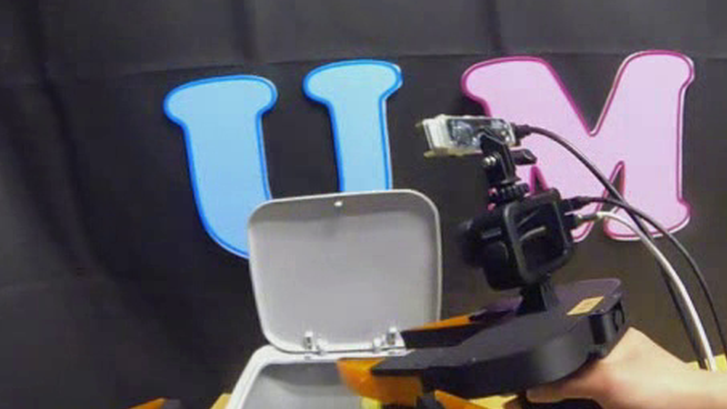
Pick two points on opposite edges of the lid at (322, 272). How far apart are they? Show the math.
Physical size ≈ 20.1 cm
Opposite edges: (252, 277), (440, 265)
Size in the image = √((440 − 252)² + (277 − 265)²) = 188 px
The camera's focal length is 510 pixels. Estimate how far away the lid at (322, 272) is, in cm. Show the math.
Distance = focal length × physical size / size in the image = 510 × 20.1 / 188 = 54.5 cm
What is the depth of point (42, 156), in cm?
76.9
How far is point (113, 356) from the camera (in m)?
0.855
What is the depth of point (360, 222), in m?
0.514
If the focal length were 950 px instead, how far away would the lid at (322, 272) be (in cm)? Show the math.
Distance = focal length × physical size / size in the image = 950 × 20.1 / 188 = 101.6 cm
